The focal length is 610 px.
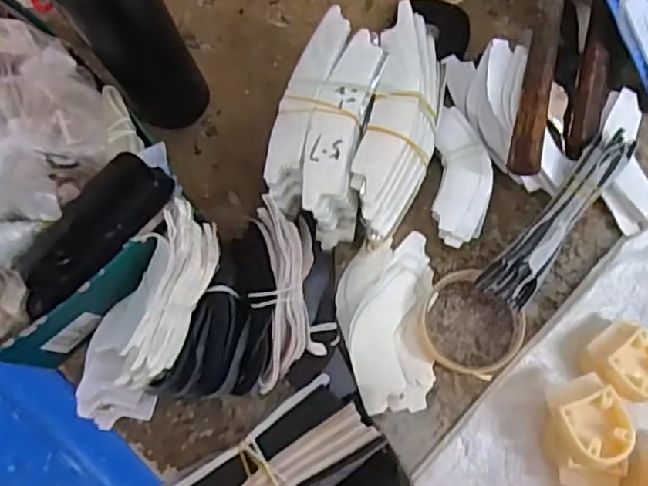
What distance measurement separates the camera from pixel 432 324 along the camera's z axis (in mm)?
515

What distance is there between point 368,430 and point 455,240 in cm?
17.1

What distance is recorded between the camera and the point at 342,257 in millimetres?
532

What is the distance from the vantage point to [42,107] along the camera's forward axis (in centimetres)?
45.0

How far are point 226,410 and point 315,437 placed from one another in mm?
88

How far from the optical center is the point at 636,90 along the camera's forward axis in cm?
53.0

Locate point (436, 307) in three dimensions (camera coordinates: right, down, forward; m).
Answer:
(0.097, 0.055, 0.518)

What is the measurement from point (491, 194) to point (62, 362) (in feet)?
1.26

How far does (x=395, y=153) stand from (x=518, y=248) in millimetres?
124

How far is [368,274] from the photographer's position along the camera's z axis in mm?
519

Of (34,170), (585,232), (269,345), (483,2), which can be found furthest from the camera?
(483,2)

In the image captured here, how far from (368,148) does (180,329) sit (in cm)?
19.7

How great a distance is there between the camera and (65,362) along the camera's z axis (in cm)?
51.7

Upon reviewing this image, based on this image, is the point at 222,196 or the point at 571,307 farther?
the point at 222,196

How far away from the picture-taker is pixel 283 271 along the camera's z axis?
45.7cm

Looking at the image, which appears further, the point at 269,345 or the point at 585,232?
the point at 585,232

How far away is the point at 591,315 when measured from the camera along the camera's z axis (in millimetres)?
498

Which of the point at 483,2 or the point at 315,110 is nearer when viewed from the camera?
the point at 315,110

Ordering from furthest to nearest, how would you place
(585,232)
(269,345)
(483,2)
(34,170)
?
(483,2) → (585,232) → (269,345) → (34,170)

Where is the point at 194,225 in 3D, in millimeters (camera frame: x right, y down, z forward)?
(-96, -14, 463)

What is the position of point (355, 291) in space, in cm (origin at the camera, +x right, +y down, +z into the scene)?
(2.8, 4.1, 51.7)

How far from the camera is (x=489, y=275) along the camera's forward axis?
0.48m

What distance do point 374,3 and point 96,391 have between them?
0.43 metres
